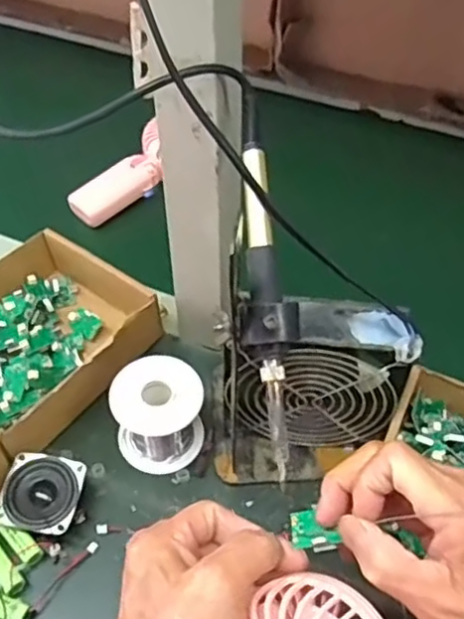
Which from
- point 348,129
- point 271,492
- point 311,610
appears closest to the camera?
point 311,610

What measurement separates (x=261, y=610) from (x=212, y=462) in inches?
7.17

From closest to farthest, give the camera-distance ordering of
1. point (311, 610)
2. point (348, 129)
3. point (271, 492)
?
1. point (311, 610)
2. point (271, 492)
3. point (348, 129)

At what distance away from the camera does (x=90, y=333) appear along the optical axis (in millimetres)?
546

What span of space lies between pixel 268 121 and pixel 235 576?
0.605 meters

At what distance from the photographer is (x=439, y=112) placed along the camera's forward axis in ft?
2.384

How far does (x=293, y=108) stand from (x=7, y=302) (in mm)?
412

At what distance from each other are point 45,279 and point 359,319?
0.297 m

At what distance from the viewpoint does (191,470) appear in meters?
0.475

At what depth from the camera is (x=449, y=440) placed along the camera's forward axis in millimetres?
460

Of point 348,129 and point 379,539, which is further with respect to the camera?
point 348,129

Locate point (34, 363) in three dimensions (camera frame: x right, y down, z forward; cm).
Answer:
(-15.8, 4.3, 51.0)

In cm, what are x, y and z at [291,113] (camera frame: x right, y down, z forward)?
(7.1, -23.1, 77.0)

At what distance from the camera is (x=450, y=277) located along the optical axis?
85.9cm

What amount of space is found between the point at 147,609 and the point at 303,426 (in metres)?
0.212

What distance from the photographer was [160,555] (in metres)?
0.293

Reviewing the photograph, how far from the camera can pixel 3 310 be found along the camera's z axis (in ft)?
1.804

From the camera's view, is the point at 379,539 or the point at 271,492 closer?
the point at 379,539

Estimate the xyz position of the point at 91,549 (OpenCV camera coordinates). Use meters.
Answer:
(-0.097, 0.167, 0.439)

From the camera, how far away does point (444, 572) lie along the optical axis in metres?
0.291

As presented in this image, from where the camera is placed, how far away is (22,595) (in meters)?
0.419

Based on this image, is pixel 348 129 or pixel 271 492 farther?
pixel 348 129

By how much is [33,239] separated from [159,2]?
0.282 metres
